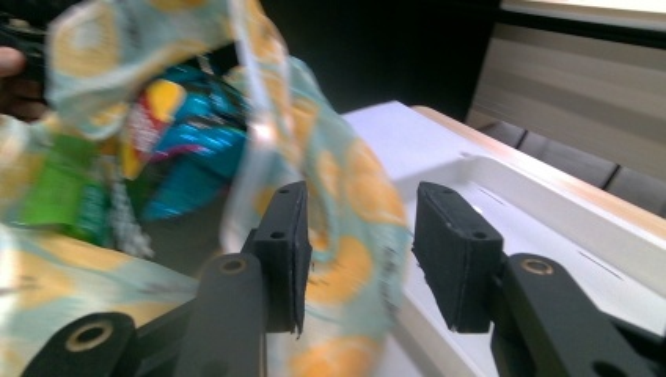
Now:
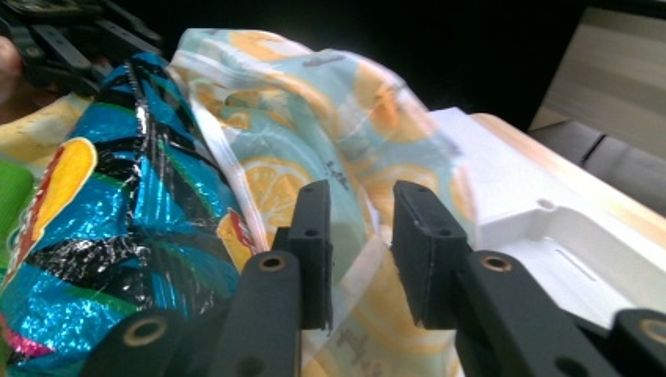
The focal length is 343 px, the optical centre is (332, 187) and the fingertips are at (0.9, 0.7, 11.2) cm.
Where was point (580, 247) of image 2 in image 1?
[495, 184]
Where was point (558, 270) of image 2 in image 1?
[481, 204]
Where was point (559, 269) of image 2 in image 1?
[483, 203]
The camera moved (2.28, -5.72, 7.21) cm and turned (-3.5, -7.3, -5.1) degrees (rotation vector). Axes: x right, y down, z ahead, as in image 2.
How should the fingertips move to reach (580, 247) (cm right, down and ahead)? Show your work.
Match in image 1: (495, 184)
Lens distortion: small
Without the rotation = (495, 184) rotated by (3.5, 7.3, 5.1) degrees = (553, 180)
Disparity in y = 180 - 247 = -67 px
Pixels from centre = 180 - 187 = -7 px
Depth = (focal length * move down - pixels from centre * move ahead) / disparity = (343 * (-5.72) - (-7) * 7.21) / (-67) = (-1961.96 - (-50.47)) / (-67) = -1911.49 / (-67) = 28.5 cm
Right of the camera ≈ 20.9 cm
Down from the camera ≈ 5.0 cm
From the fingertips = (right, down, depth) - fingertips = (20.9, 5.0, 28.5) - (0.9, 0.7, 11.2) = (20.0, 4.3, 17.3) cm
Between the fingers? no
